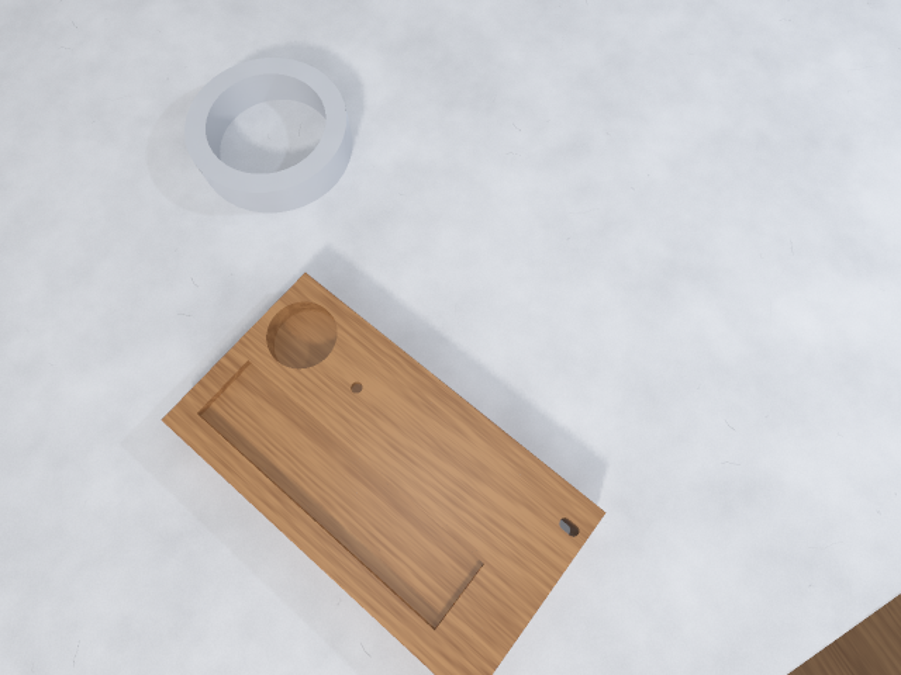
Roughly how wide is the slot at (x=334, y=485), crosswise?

39 mm.

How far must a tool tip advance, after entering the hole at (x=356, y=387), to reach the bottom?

5 mm.

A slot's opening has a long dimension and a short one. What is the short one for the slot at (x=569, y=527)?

6 mm.

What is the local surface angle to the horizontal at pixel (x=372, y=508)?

0 degrees.

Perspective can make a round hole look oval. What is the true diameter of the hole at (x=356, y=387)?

6 mm.

